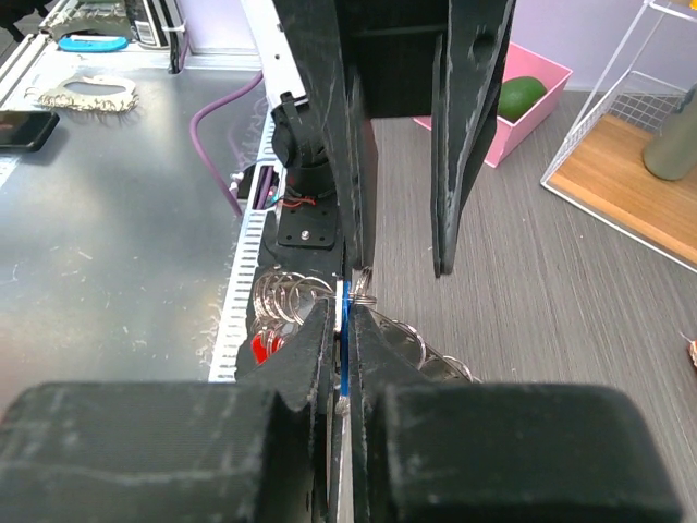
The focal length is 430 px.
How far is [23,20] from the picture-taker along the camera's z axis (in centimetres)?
130.2

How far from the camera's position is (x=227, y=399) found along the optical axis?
0.126 feet

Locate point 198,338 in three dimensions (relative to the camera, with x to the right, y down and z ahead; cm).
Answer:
(-16.2, 8.2, 45.4)

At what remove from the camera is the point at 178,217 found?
21.28 inches

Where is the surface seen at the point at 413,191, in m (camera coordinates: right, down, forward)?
(0.084, -0.093, 0.571)

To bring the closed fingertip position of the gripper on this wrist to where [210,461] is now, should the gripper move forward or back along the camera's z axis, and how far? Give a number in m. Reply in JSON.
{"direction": "back", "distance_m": 0.115}

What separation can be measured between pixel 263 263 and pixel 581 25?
0.597m

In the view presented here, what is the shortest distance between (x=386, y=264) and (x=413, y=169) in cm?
16.1

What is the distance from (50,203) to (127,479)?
650mm

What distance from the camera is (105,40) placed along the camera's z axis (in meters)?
0.747

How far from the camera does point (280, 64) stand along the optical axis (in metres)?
0.421

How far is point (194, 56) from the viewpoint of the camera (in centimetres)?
72.4

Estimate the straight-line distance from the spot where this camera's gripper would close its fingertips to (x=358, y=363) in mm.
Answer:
56

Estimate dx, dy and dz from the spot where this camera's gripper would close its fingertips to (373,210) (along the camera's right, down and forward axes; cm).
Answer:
(1.3, -3.9, 3.2)

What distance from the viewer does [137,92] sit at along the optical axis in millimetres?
674

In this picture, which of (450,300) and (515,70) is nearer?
(450,300)

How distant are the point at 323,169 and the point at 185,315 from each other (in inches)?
8.99

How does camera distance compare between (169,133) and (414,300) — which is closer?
(414,300)

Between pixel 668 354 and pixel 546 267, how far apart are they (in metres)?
0.151

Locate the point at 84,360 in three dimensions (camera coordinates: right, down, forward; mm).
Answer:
(-277, 103, 440)

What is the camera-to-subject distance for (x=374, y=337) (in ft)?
0.351

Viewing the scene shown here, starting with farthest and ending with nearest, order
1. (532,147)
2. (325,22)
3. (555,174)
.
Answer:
1. (532,147)
2. (555,174)
3. (325,22)

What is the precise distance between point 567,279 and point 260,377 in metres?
0.500

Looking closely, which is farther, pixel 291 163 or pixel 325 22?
pixel 291 163

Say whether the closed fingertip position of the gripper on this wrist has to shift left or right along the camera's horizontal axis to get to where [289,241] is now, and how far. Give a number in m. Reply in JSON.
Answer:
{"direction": "left", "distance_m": 0.071}

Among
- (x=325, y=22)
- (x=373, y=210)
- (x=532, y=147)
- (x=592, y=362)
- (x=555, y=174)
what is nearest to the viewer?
(x=325, y=22)

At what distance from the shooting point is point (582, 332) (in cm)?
46.3
